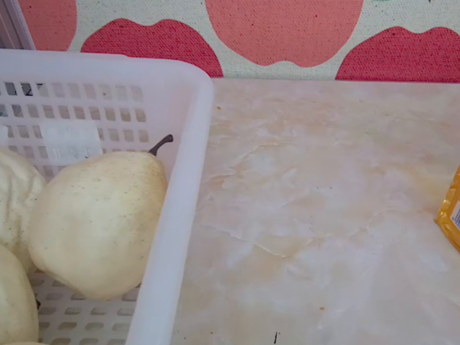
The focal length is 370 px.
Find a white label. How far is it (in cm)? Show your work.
Position in the image: (73, 141)
Opposite edges: (45, 145), (98, 133)
Span in the image = sqrt((98 - 45)**2 + (145 - 133)**2) = 54 px
Real span ~ 3.9 cm
Depth = focal length * real span / span in the image = 370 * 3.9 / 54 = 26.7 cm
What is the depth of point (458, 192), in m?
0.269
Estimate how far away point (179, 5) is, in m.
0.439
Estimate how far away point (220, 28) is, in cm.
45.7
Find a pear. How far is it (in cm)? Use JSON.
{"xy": [95, 217], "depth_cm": 19.1}
